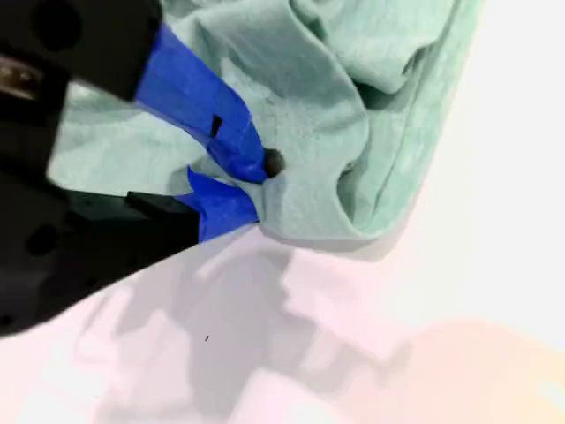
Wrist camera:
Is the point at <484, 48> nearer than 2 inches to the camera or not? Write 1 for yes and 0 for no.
0
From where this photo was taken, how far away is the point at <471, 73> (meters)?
Roughly 0.116 meters
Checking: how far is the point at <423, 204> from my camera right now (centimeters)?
Roughly 11.5 centimeters
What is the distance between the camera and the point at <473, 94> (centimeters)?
Roughly 11.5 centimeters
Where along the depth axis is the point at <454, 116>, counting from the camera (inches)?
Roughly 4.6 inches
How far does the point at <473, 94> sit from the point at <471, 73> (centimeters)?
Roughly 0.8 centimeters
